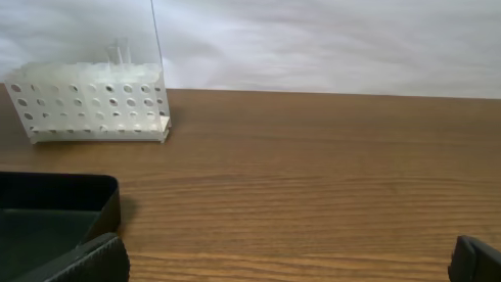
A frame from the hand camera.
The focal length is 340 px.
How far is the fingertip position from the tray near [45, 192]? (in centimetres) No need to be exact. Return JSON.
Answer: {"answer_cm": 34}
